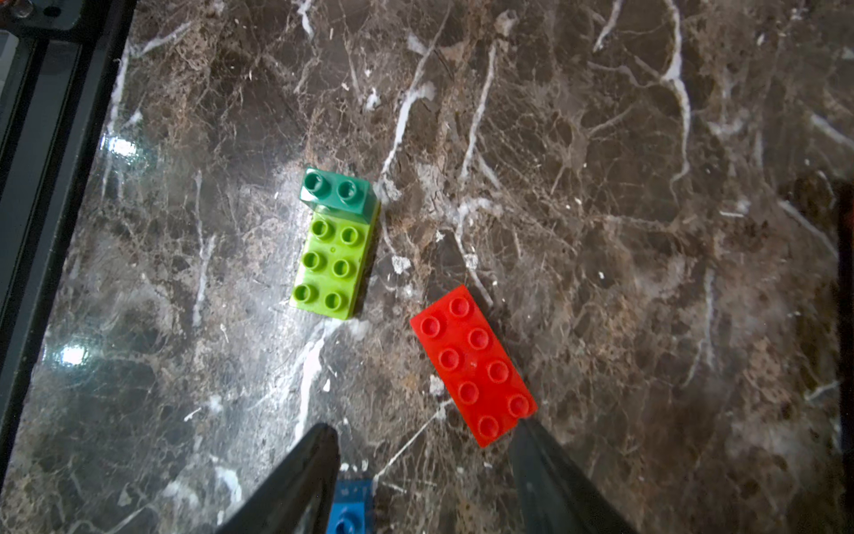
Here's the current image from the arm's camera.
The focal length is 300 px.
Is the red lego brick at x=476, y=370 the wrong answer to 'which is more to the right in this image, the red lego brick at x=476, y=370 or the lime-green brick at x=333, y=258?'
no
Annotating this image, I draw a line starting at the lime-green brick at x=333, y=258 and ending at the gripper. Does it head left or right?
right
